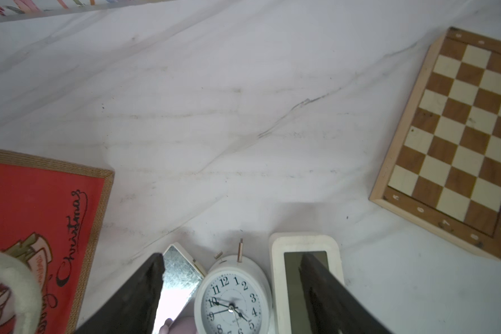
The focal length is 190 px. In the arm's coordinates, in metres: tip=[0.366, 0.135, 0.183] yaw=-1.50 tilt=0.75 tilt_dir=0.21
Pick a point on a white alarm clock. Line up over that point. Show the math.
White alarm clock: at (234, 301)
Spot straight below the gripper: (248, 234)
Gap right in the image ≈ -0.015 m
Gap up in the image ≈ -0.063 m
Image right, in the arm's axes = (cos(yaw), sin(yaw)) = (cos(-1.50), sin(-1.50)) = (0.071, -0.997)
Image up, in the arm's axes = (-sin(yaw), cos(yaw)) = (0.997, 0.071)
Move = gap right × image right + gap up × image up = -0.015 × (0.071, -0.997) + (-0.063) × (0.997, 0.071) = (-0.064, 0.010) m
Target = tip + move = (0.366, 0.135) + (-0.064, 0.010) = (0.302, 0.145) m
Length of the move = √((-0.064)² + 0.010²) = 0.065 m
Lined up to begin with (within 0.02 m)? 0.065 ≥ 0.02, so no
